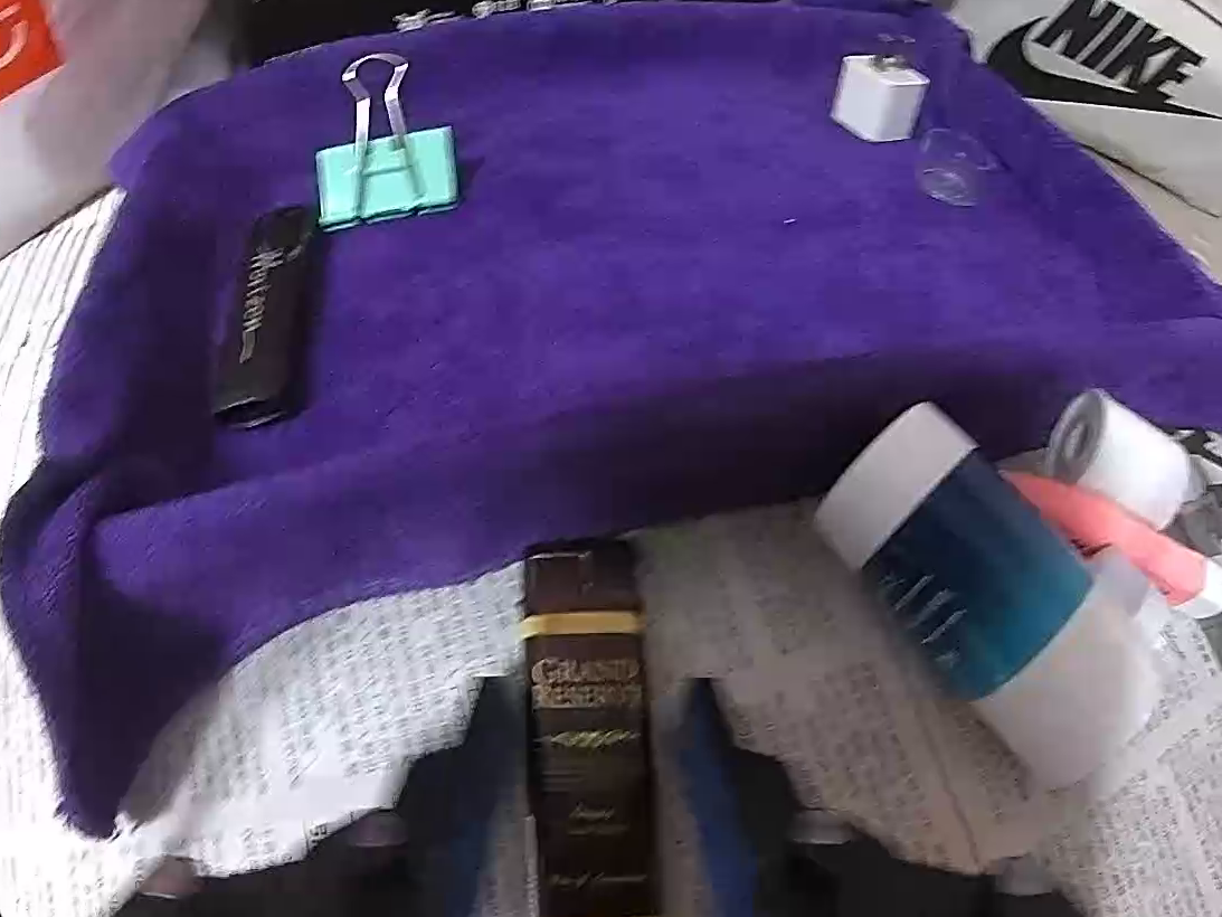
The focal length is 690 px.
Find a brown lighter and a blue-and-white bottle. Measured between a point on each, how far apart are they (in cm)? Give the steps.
Brown lighter: at (595, 643), depth ≈ 12.2 cm
Blue-and-white bottle: at (975, 598), depth ≈ 10.6 cm
Gap in the image plane ≈ 6.6 cm
Depth gap = 12.2 - 10.6 = 1.6 cm
Total distance = √(gap in the image plane² + depth gap²) = √(6.6² + 1.6²) = 6.8 cm
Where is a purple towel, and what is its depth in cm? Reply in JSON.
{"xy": [662, 330], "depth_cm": 16.6}
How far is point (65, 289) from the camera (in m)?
0.195
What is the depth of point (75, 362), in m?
0.125
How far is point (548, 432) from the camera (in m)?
0.112
